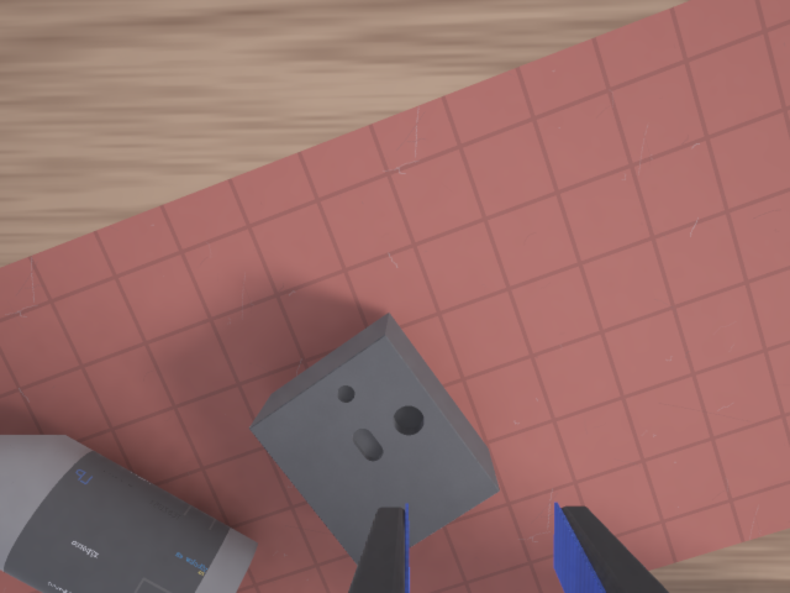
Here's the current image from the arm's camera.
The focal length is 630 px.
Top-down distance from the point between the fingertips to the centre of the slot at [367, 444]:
5.0 centimetres
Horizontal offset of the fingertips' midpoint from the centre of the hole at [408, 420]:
3.2 centimetres
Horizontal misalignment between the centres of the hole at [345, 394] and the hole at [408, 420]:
2.8 centimetres
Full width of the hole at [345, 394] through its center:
0.7 centimetres
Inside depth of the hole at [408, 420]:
0.7 centimetres
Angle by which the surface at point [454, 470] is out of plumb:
90 deg
